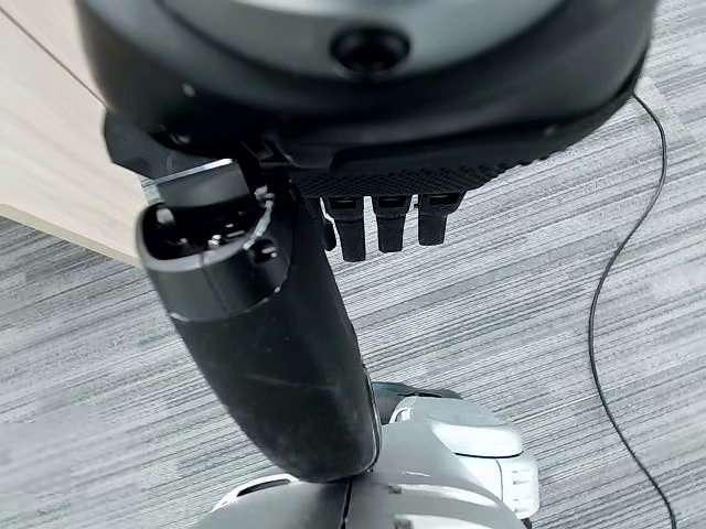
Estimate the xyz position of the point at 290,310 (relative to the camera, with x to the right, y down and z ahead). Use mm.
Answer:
(-13, 8, 72)

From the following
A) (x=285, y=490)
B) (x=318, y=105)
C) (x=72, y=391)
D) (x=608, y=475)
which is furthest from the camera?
(x=72, y=391)

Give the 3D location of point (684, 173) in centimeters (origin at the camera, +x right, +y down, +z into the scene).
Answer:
(59.2, -18.1, 58.9)

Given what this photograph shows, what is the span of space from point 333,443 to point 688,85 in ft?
3.01

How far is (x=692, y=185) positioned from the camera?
1.912ft

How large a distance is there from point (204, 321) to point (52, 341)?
85.1 centimetres

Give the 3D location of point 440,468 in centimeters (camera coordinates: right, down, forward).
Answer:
(4.6, 10.0, 17.2)

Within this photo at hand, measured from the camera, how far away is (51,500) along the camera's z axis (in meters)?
0.61

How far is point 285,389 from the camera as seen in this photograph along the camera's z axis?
84 millimetres

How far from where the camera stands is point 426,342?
58.6 centimetres

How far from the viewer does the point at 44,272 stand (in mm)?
715

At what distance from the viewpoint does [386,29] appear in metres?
0.04

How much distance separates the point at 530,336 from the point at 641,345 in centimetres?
17.6

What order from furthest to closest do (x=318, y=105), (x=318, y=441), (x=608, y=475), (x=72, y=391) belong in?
(x=72, y=391)
(x=608, y=475)
(x=318, y=441)
(x=318, y=105)

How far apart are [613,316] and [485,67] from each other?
676mm

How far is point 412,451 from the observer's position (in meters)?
0.20

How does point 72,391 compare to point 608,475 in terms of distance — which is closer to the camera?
point 608,475

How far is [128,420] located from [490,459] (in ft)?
2.13

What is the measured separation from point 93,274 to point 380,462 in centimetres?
76.8

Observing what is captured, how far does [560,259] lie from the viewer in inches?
23.18

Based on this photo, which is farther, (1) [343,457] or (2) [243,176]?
(1) [343,457]

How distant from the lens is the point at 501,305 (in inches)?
22.99
